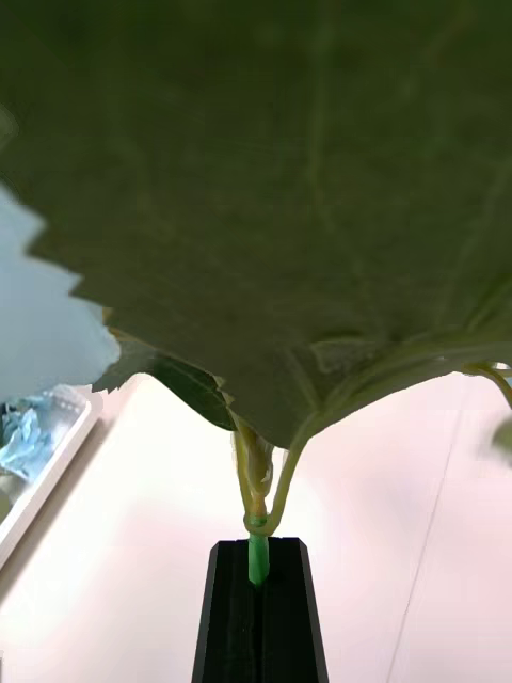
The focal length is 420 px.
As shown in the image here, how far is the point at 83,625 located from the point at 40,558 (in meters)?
0.134

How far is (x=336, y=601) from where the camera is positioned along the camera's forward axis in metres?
0.317

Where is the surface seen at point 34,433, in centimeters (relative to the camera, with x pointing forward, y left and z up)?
(61.1, 31.7, -13.3)

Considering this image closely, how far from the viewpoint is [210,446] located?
0.483 m

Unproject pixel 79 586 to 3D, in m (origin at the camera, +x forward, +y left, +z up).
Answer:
(0.462, 0.191, -0.271)

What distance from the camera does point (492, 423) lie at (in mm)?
333

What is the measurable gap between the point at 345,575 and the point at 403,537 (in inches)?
2.16

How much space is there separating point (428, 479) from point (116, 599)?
1.089 ft

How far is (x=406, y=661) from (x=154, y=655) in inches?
8.76

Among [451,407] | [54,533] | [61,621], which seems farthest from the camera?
[54,533]

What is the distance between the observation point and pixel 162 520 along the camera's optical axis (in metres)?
0.456

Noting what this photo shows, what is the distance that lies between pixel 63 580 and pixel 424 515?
410 mm

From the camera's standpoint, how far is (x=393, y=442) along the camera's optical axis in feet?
1.209

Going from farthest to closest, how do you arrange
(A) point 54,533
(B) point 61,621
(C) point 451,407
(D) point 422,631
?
(A) point 54,533, (B) point 61,621, (C) point 451,407, (D) point 422,631

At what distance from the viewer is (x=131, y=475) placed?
20.66 inches

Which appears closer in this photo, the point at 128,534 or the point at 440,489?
the point at 440,489

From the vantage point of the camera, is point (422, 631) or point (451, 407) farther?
point (451, 407)

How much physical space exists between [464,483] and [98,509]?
1.373ft

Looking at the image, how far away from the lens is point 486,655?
0.255 m

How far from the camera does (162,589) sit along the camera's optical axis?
15.89 inches

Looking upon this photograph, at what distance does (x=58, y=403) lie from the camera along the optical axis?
2.258 ft

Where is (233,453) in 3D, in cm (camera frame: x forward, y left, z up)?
(46.1, 1.9, -12.1)

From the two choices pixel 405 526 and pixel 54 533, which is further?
pixel 54 533
